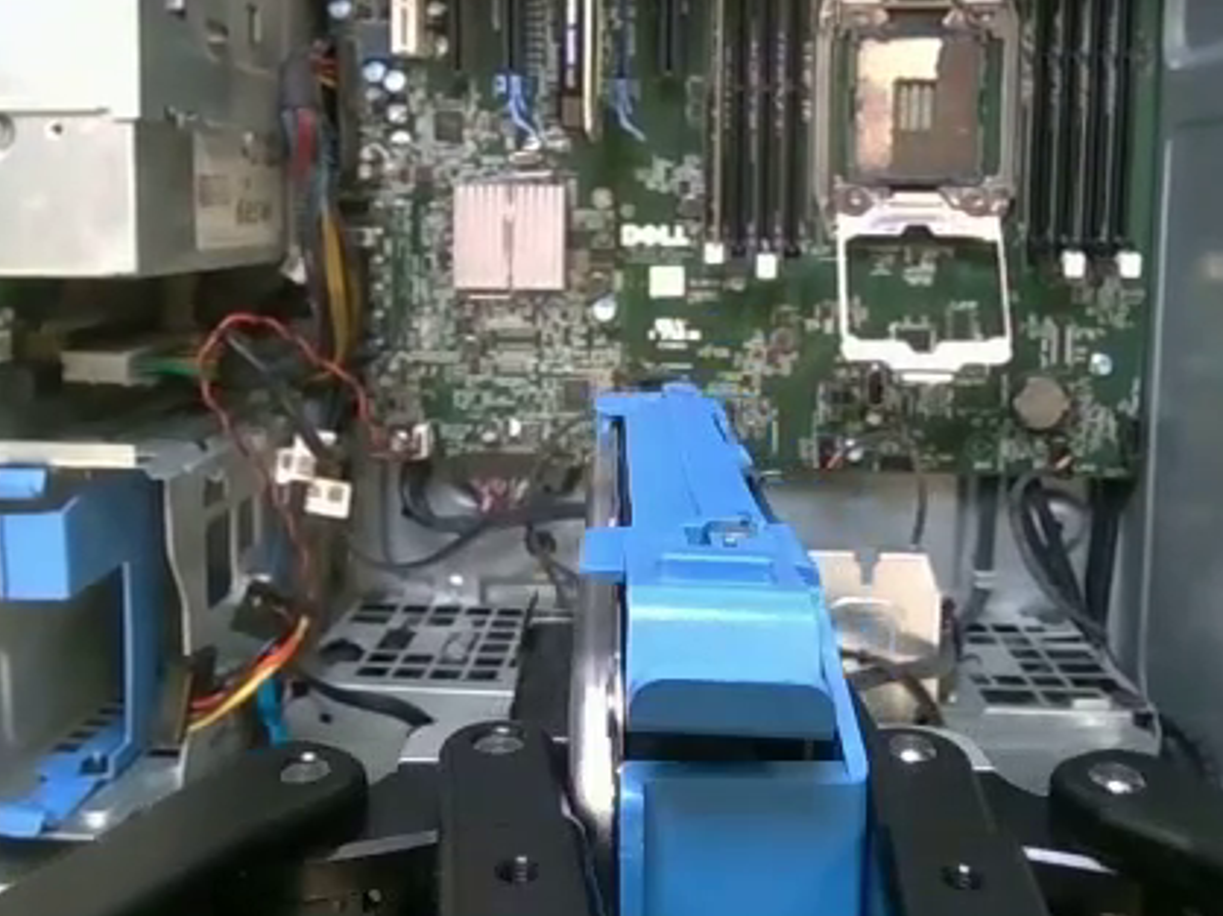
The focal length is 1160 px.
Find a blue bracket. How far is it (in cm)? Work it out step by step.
Pixel: (732, 648)
Opposite edges: (627, 689), (840, 668)
Size in pixels = sqrt((840 - 627)**2 + (689 - 668)**2) = 214 px
True size ~ 1.9 cm
Distance from the camera = focal length * true size / size in pixels = 1160 * 1.9 / 214 = 10.3 cm
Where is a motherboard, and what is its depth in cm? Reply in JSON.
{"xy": [744, 27], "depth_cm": 45.1}
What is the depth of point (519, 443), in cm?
47.6
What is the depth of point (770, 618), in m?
0.106
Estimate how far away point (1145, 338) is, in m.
0.455
